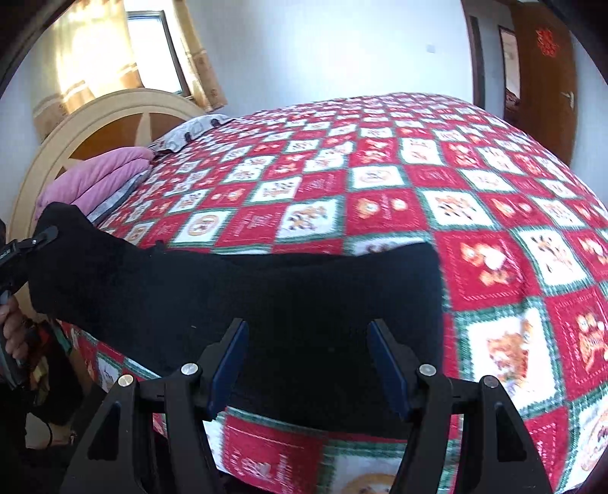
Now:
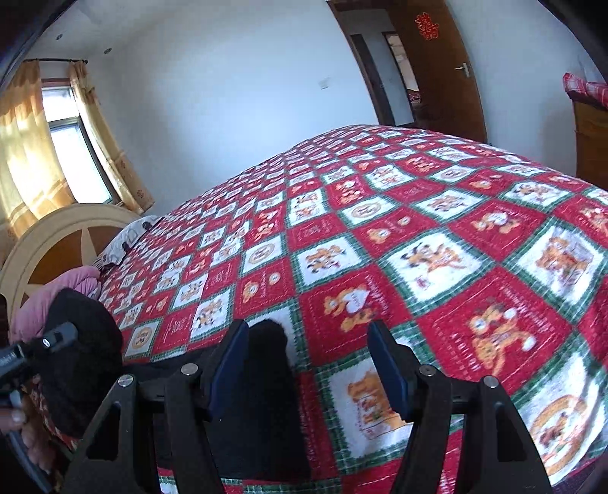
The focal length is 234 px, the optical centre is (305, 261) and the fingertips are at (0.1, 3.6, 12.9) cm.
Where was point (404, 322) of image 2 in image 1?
[537, 295]
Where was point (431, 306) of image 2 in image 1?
[554, 292]
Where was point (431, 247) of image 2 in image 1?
[553, 242]
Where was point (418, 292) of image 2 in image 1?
[546, 275]
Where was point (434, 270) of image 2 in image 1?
[556, 262]
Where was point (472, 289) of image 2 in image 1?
[580, 293]
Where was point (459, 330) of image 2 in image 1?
[571, 322]
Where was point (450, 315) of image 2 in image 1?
[566, 306]
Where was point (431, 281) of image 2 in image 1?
[555, 271]
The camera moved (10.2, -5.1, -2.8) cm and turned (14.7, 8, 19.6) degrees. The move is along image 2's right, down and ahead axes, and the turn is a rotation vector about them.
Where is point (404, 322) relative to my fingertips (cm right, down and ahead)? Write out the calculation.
Same point in image 1: (537, 295)
Lens distortion: too large to triangulate
Depth: about 17.4 cm
Right of the camera: about 8.1 cm
Down from the camera: about 4.9 cm
From the fingertips = (right, down, depth) - fingertips = (8.1, 4.9, 17.4) - (0.1, 3.6, 12.9) = (8.0, 1.3, 4.5) cm
Would the fingertips close on that exact spot? no
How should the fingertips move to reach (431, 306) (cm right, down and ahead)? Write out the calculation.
Same point in image 1: (554, 292)
Lens distortion: too large to triangulate
Depth: about 17.1 cm
Right of the camera: about 10.3 cm
Down from the camera: about 3.7 cm
From the fingertips = (right, down, depth) - fingertips = (10.3, 3.7, 17.1) - (0.1, 3.6, 12.9) = (10.2, 0.1, 4.2) cm
Would the fingertips close on that exact spot? no
